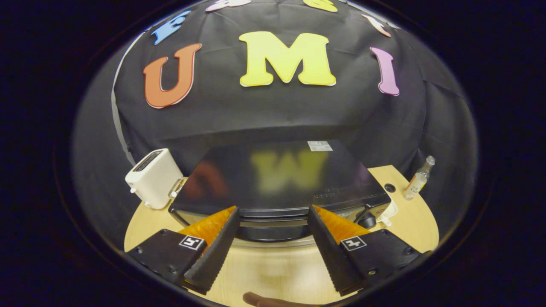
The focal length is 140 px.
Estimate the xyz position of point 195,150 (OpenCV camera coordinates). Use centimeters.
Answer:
(-34.4, -3.0, 50.6)

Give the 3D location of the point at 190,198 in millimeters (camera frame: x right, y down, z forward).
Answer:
(-126, 71, 163)

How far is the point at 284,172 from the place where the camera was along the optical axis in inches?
8.59

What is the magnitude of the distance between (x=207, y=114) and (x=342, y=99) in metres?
0.517

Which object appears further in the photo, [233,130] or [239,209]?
[233,130]

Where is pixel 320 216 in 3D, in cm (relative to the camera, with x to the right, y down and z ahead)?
(4.3, 6.8, 11.9)

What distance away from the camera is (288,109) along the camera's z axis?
46.3cm

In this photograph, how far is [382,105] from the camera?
441mm

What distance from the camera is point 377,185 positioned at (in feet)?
0.563

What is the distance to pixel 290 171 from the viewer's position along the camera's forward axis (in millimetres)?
219

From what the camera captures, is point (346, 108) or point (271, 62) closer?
point (271, 62)

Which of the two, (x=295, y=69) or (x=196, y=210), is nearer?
(x=196, y=210)

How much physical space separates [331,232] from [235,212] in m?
0.099

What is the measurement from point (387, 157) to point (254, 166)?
77.5cm

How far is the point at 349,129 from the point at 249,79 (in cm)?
45.1

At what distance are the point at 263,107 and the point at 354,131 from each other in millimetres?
393

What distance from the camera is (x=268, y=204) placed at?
16.1cm

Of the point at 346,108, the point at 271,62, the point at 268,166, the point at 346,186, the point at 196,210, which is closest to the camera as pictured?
the point at 196,210

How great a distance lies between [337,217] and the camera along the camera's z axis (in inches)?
4.32

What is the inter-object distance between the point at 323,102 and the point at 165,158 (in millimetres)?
628

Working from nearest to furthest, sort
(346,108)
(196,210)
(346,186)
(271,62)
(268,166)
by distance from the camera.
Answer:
(196,210)
(346,186)
(268,166)
(271,62)
(346,108)

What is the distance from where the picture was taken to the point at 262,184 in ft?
0.633

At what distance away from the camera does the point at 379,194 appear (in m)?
0.155
